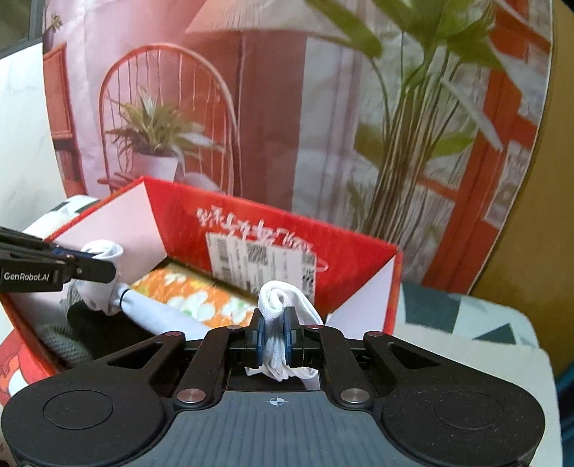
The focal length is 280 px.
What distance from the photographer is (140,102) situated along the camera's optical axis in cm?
49.0

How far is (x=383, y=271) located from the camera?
0.227m

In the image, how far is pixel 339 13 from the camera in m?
0.309

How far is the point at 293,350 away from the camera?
0.089 m

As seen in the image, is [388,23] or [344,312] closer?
[344,312]

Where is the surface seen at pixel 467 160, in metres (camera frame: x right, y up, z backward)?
(0.282, 0.117, -0.355)

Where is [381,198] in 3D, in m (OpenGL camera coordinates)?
(0.160, 0.060, -0.449)

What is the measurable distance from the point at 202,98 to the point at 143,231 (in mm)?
282

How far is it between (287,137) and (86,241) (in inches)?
13.58

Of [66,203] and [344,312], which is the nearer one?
[344,312]

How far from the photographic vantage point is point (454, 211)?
1.323 feet

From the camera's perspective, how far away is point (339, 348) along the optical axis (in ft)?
0.257

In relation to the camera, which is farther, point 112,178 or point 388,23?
point 112,178

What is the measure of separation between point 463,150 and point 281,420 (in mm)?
441

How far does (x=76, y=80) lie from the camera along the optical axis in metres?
0.497

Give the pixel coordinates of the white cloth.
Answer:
[157,313]

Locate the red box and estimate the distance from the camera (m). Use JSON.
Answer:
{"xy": [175, 220], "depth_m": 0.316}

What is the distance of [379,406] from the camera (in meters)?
0.051

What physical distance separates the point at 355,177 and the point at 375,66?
187mm
